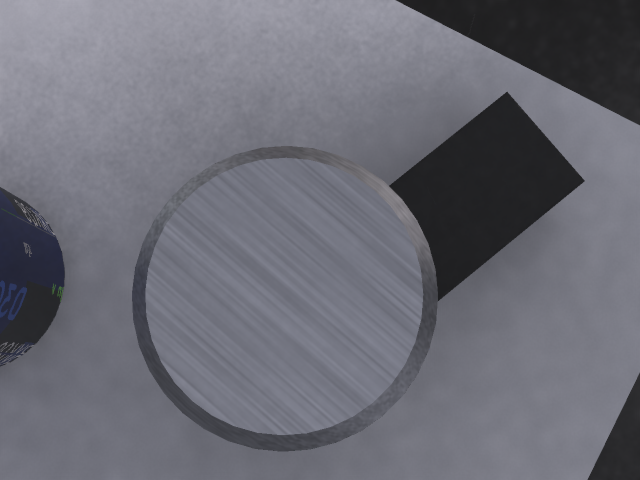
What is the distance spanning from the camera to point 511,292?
1.065 feet

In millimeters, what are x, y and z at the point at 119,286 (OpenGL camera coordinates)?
(-72, -17, -326)

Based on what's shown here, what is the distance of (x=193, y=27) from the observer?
0.340m

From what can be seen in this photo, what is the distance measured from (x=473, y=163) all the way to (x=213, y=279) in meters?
0.112

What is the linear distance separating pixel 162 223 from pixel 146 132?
12.4 cm

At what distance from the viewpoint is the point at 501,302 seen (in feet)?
1.064

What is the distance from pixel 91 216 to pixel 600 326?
0.188 m

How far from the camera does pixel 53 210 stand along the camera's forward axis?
1.083 feet

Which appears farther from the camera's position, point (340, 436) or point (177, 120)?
point (177, 120)

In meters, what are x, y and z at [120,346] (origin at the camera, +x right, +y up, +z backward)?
(-0.071, -0.038, -0.322)

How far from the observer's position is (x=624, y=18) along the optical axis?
1.678 feet

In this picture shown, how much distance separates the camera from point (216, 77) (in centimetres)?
33.7

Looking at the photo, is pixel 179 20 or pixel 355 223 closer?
pixel 355 223

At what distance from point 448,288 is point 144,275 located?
10.8 centimetres

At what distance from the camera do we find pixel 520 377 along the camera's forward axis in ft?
1.050

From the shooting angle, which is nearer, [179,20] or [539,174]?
[539,174]

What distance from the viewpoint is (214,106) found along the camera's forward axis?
0.336m
